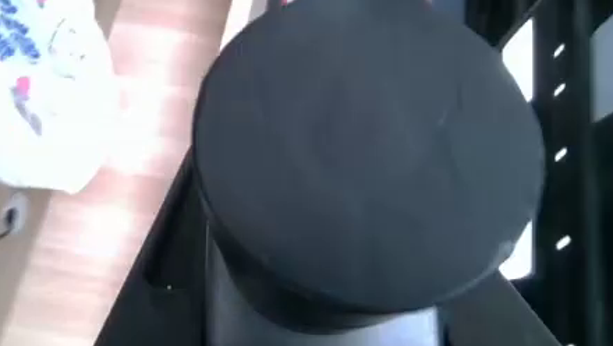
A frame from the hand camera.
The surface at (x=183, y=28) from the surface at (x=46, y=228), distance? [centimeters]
Just about 35.6 centimeters.
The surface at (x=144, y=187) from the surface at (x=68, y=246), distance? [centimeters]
Just about 12.2 centimeters.
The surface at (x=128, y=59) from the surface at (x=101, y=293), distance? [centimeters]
Just about 34.1 centimeters.
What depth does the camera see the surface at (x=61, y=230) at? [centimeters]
Close to 55.4 centimeters.
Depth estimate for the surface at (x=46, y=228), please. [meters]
The camera is 0.553 meters from the surface at (x=46, y=228).
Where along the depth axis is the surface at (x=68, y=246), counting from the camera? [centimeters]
Depth: 54.9 centimeters.
